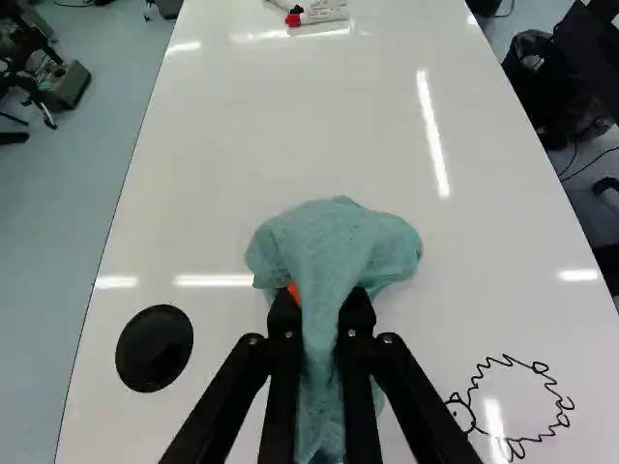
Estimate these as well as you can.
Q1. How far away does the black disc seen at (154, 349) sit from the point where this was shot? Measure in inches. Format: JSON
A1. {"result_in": 9.5}

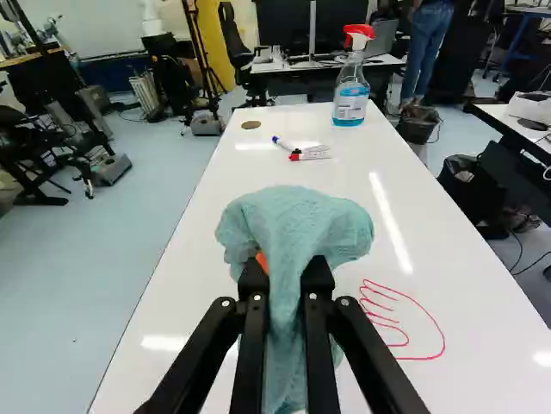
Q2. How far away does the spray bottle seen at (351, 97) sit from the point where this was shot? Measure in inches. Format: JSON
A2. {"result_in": 25.9}

